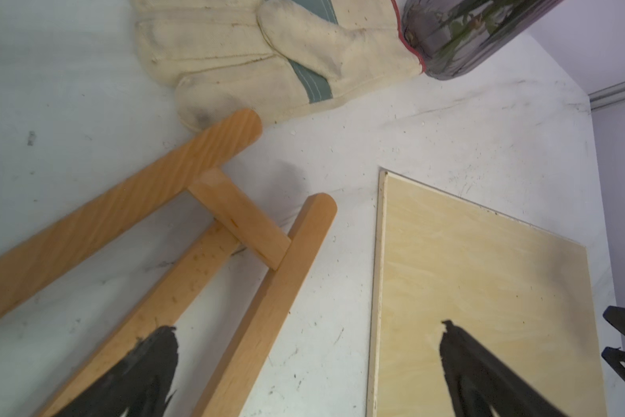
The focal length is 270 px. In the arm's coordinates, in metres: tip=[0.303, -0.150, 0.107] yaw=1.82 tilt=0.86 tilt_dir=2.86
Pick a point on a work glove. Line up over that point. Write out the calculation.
Work glove: pixel (268, 33)
Going straight down, the gripper lands at: (258, 314)
Error right in the image ≈ 0.000 m
Error up in the image ≈ 0.175 m
Image right, in the arm's axes = (cos(yaw), sin(yaw)) = (cos(1.82), sin(1.82)) = (-0.247, 0.969)
Image up, in the arm's axes = (-sin(yaw), cos(yaw)) = (-0.969, -0.247)
Move = error right * image right + error up * image up = 0.000 * (-0.247, 0.969) + 0.175 * (-0.969, -0.247) = (-0.170, -0.043) m
New position = tip + move = (0.303, -0.150) + (-0.170, -0.043) = (0.133, -0.193) m
Distance to move = sqrt((-0.170)^2 + (-0.043)^2) = 0.175 m
Already lined up (within 0.02 m)? 0.175 >= 0.02, so no
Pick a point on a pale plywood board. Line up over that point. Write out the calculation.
Pale plywood board: pixel (469, 267)
Going straight down, the gripper lands at: (258, 314)
Error right in the image ≈ 0.235 m
Error up in the image ≈ 0.020 m
Image right, in the arm's axes = (cos(yaw), sin(yaw)) = (cos(1.82), sin(1.82)) = (-0.247, 0.969)
Image up, in the arm's axes = (-sin(yaw), cos(yaw)) = (-0.969, -0.247)
Move = error right * image right + error up * image up = 0.235 * (-0.247, 0.969) + 0.020 * (-0.969, -0.247) = (-0.077, 0.223) m
New position = tip + move = (0.303, -0.150) + (-0.077, 0.223) = (0.226, 0.073) m
Distance to move = sqrt((-0.077)^2 + 0.223^2) = 0.236 m
Already lined up (within 0.02 m)? 0.236 >= 0.02, so no
